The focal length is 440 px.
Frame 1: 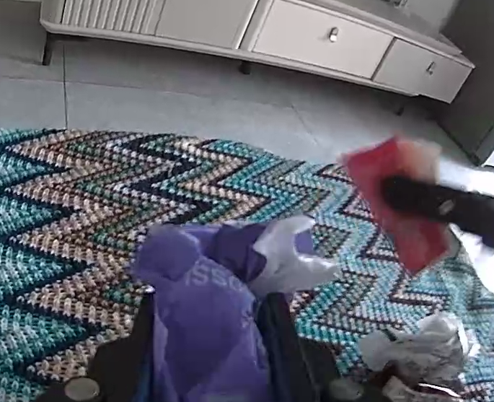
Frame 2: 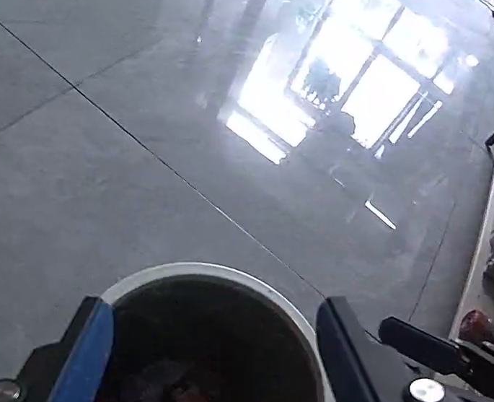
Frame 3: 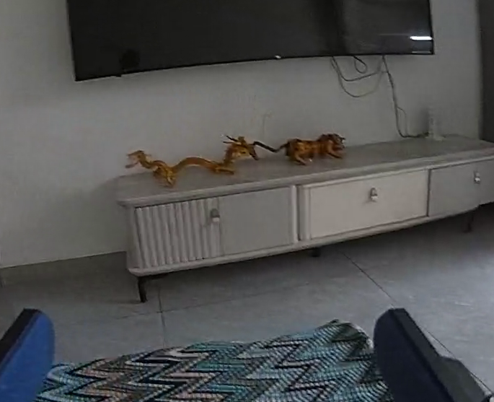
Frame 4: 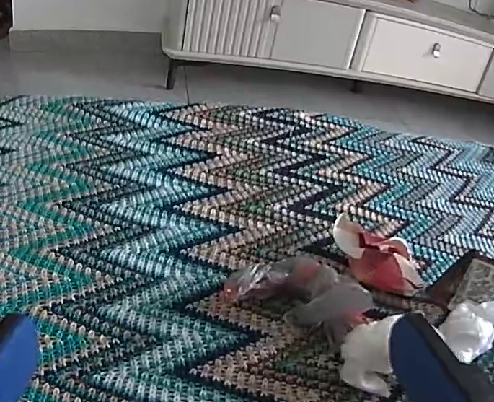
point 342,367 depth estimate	23.6 cm
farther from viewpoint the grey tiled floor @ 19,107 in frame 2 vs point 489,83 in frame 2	point 489,83 in frame 2
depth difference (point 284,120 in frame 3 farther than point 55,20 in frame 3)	34.4 cm
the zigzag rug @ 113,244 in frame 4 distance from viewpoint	27.1 cm
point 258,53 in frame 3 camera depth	168.2 cm
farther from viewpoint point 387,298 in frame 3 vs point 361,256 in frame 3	point 361,256 in frame 3
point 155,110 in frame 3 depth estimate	167.6 cm
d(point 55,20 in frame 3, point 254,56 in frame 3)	79.8 cm
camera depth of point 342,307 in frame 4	22.9 cm
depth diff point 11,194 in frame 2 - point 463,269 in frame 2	-28.6 cm
